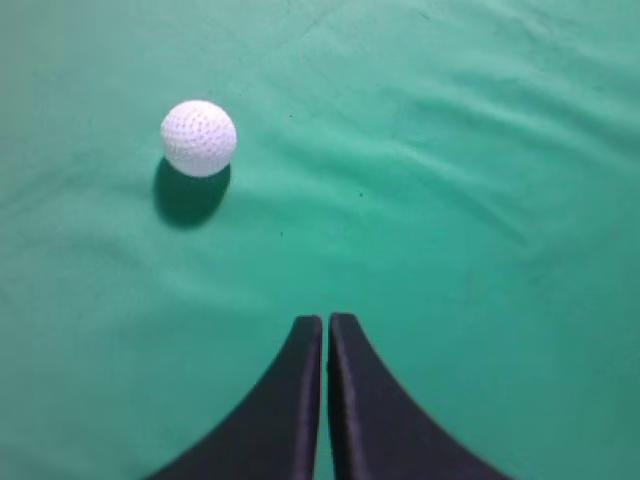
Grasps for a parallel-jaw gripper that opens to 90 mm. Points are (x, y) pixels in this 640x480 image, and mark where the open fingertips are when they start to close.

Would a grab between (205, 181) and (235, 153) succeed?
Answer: No

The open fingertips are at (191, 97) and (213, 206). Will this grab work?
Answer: Yes

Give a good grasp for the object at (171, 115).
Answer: [[150, 167], [254, 135]]

